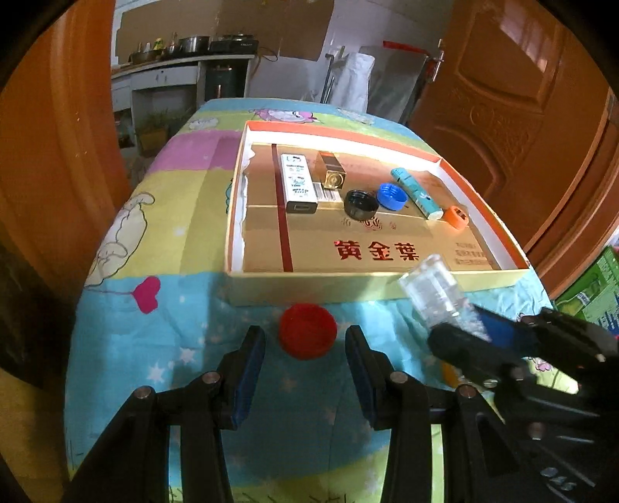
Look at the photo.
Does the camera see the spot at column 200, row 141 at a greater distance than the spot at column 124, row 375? yes
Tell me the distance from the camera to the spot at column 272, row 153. 25.3 cm
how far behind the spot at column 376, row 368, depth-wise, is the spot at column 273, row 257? 7.6 cm
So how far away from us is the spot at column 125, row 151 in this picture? 125.5 cm
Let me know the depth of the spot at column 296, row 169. 20.5 cm
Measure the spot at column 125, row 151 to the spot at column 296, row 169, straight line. 192.2 cm
